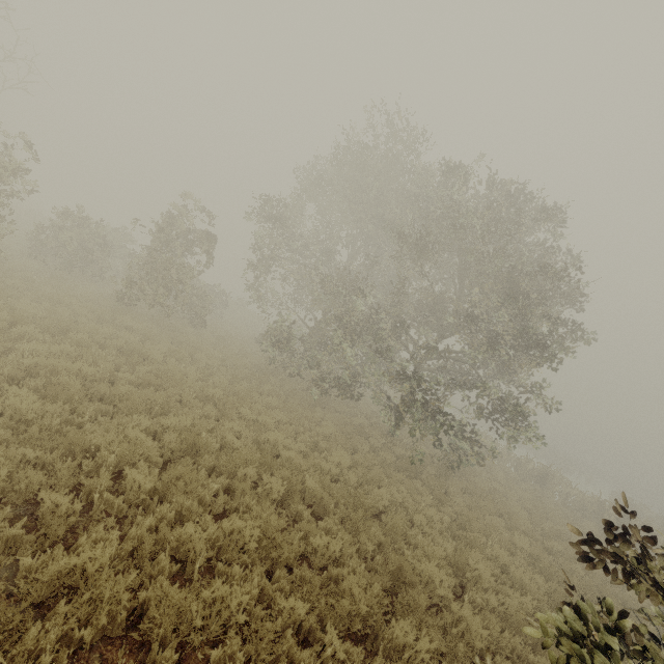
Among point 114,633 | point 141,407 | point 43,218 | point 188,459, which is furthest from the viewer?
point 43,218

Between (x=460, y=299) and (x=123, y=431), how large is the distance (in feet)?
45.9

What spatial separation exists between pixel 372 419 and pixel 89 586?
13.9 m

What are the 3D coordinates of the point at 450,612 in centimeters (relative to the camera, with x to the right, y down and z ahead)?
(231, 545, 645)

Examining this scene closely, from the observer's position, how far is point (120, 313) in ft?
46.5

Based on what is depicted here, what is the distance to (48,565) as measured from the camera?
3.76 m

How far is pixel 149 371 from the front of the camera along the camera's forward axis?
10.4m

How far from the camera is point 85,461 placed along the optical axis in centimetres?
513

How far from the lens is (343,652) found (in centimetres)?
417

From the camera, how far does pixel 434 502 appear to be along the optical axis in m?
10.6

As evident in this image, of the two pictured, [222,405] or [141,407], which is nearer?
[141,407]

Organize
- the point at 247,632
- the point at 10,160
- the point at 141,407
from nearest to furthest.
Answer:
1. the point at 247,632
2. the point at 141,407
3. the point at 10,160

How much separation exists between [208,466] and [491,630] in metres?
6.03

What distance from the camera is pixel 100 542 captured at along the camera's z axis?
174 inches

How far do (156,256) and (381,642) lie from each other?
642 inches

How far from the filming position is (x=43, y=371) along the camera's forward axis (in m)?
7.18

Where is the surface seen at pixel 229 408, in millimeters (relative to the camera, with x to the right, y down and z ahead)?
(-3064, 2286, 9953)

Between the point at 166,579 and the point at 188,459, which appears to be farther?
the point at 188,459

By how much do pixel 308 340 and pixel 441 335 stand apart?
6875 mm

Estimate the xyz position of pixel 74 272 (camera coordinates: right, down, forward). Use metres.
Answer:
(-13.98, -3.23, 18.00)

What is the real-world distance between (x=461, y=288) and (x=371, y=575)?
1245 centimetres

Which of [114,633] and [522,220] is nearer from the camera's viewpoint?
[114,633]
